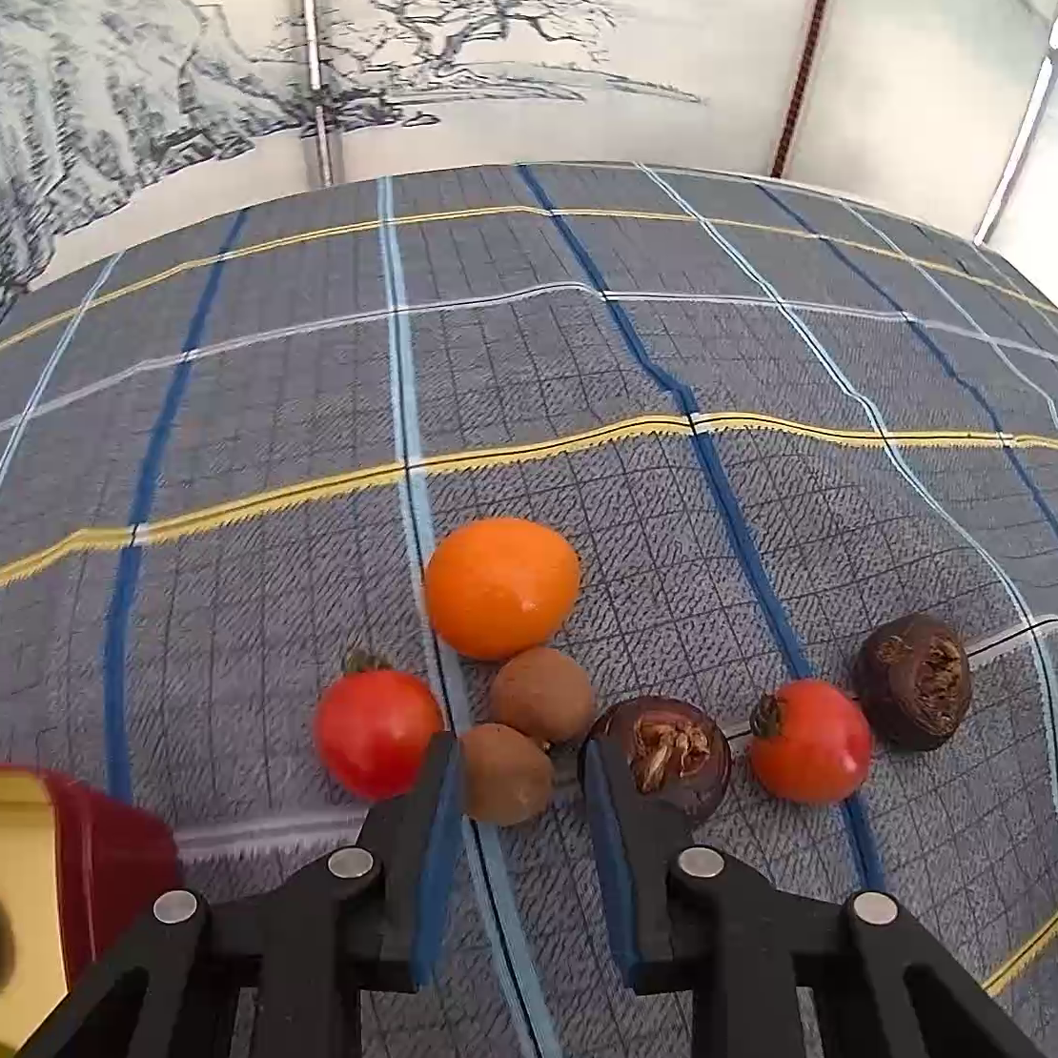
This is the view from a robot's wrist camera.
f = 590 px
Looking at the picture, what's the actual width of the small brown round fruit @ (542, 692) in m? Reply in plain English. My estimate is 0.025 metres.
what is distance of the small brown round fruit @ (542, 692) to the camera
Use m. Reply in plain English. Depth: 0.133 metres.
